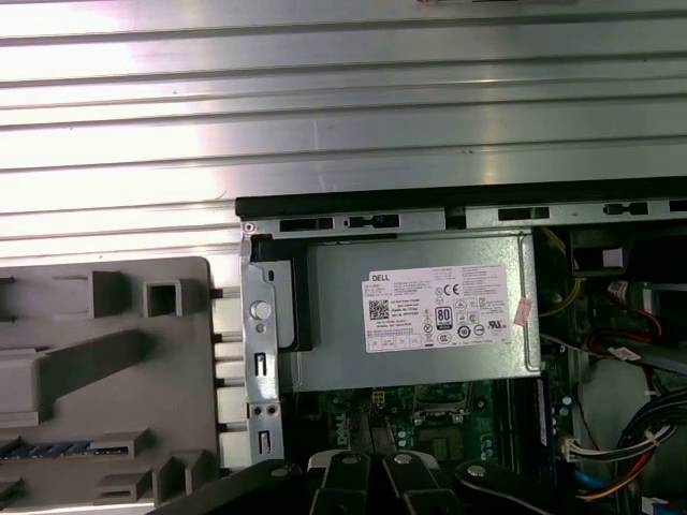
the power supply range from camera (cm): 22.4
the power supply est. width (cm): 7.9
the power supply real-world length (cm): 11.9
